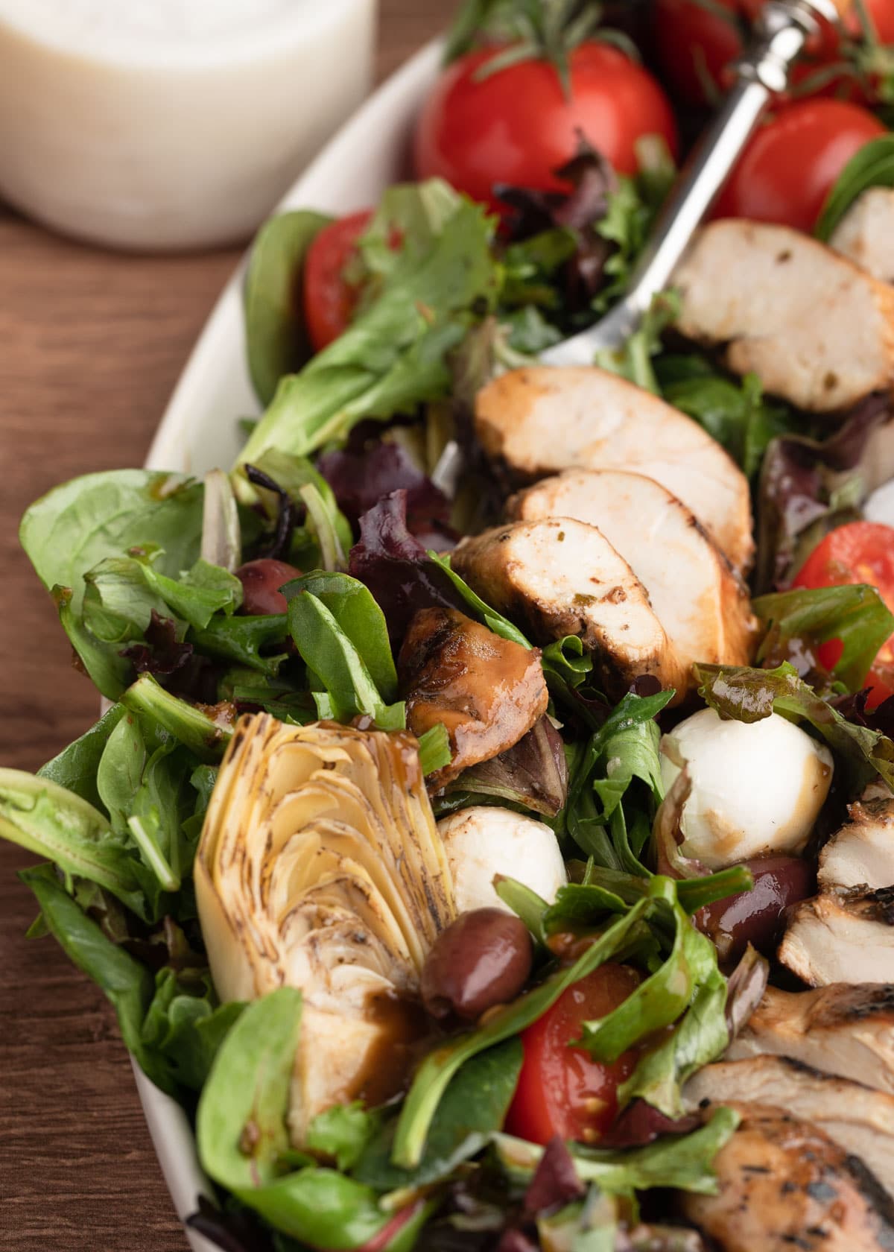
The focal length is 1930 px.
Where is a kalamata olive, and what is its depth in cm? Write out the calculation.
Location: (758, 905)
Endpoints: (715, 943), (809, 860)
Span in pixels = √((809 − 715)² + (943 − 860)²) = 125 px
Real span ≈ 1.7 cm
Distance from the camera = focal length × real span / span in pixels = 1930 × 1.7 / 125 = 26.2 cm
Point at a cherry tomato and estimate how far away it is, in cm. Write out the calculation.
Location: (535, 119)
Endpoints: (415, 139), (665, 97)
Span in pixels = √((665 − 415)² + (139 − 97)²) = 254 px
Real span ≈ 5.0 cm
Distance from the camera = focal length × real span / span in pixels = 1930 × 5.0 / 254 = 38.0 cm
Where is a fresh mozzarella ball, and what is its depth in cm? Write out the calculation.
Location: (746, 786)
Endpoints: (661, 769), (823, 800)
Span in pixels = √((823 − 661)² + (800 − 769)²) = 165 px
Real span ≈ 2.3 cm
Distance from the camera = focal length × real span / span in pixels = 1930 × 2.3 / 165 = 26.9 cm
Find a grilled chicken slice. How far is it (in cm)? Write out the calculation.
Location: (612, 441)
Endpoints: (480, 390), (748, 498)
Span in pixels = √((748 − 480)² + (498 − 390)²) = 289 px
Real span ≈ 4.8 cm
Distance from the camera = focal length × real span / span in pixels = 1930 × 4.8 / 289 = 32.1 cm
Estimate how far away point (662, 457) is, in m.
0.319
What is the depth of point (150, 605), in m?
0.289
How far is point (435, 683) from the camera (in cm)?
26.5
